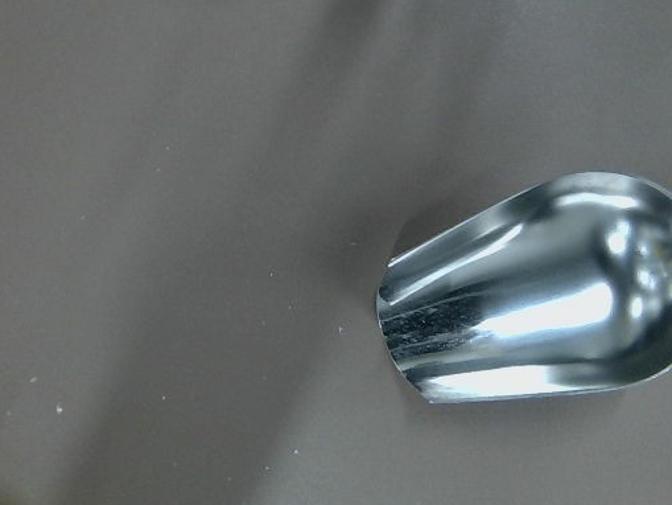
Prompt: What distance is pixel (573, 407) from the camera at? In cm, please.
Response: 29.1 centimetres

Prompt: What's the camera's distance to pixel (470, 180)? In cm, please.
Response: 29.9 centimetres

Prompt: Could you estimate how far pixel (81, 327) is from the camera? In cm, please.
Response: 30.4 centimetres

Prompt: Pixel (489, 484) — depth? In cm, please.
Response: 29.1 centimetres

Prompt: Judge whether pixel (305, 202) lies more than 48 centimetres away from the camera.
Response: no

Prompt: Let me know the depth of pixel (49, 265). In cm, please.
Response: 30.6 centimetres

